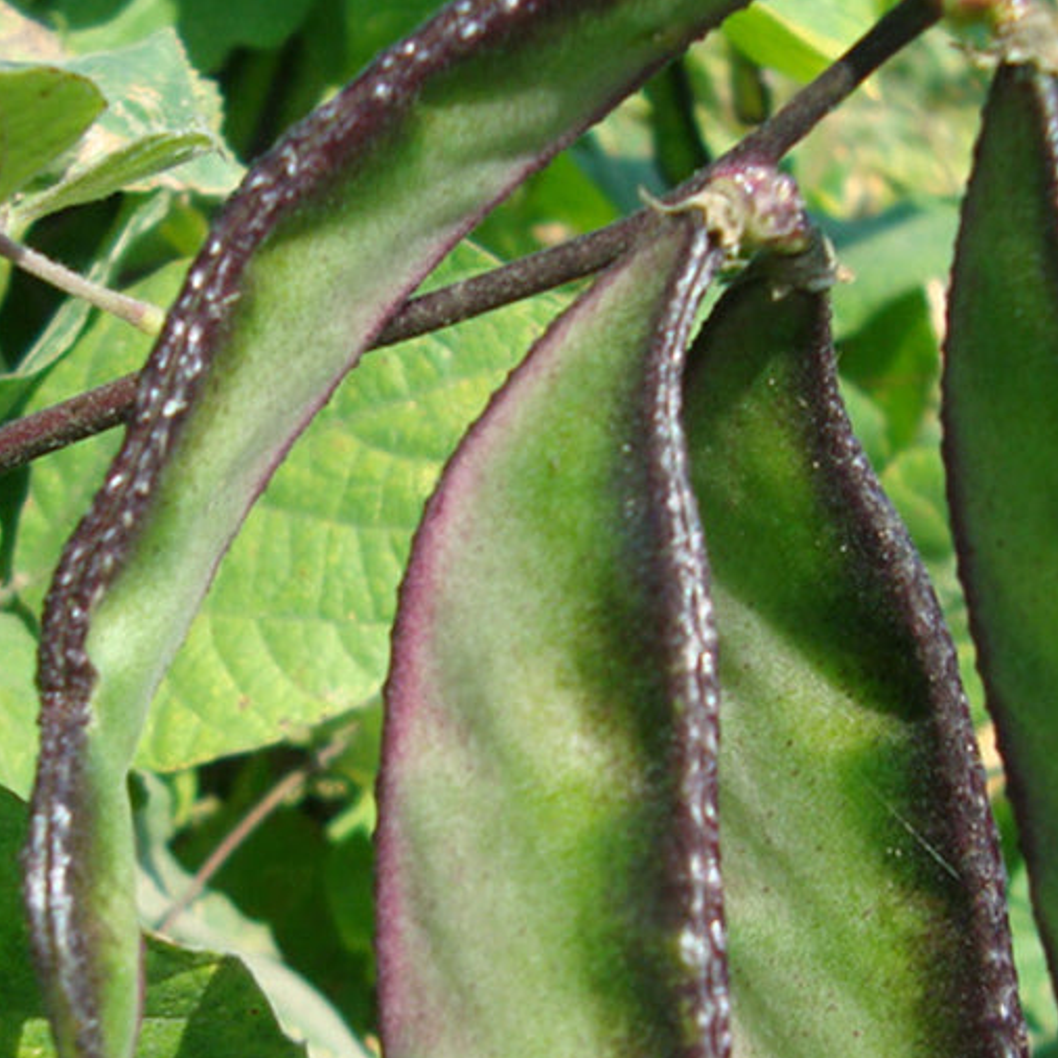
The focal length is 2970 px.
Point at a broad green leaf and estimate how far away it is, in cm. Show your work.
Location: (293, 536)
Opposite edges: (139, 757), (481, 260)
Size in pixels = √((481 - 139)² + (757 - 260)²) = 603 px
True size ≈ 4.7 cm
Distance = focal length × true size / size in pixels = 2970 × 4.7 / 603 = 23.1 cm
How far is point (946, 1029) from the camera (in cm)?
17.8
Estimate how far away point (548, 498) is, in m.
0.168
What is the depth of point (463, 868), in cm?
16.6
